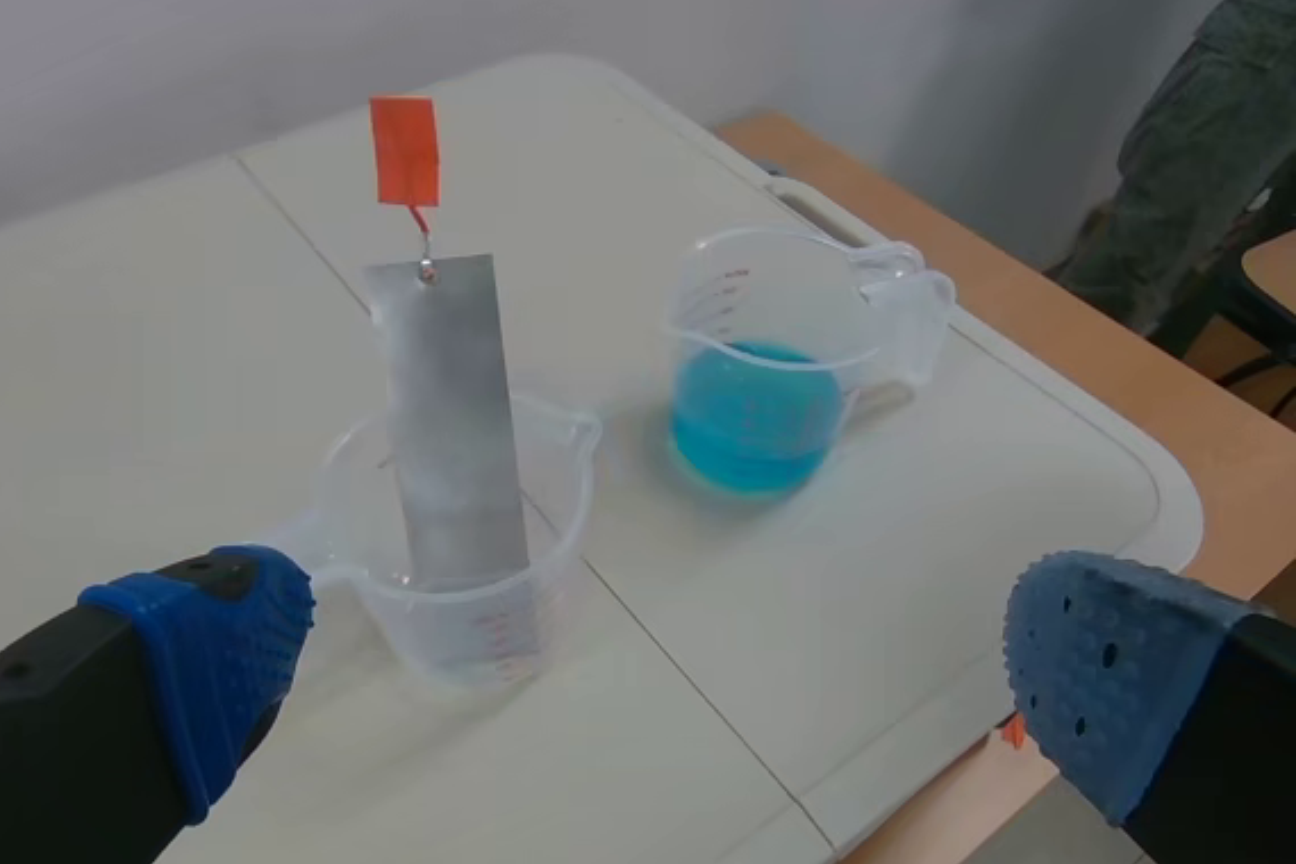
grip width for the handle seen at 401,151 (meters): 0.02
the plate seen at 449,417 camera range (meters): 0.32
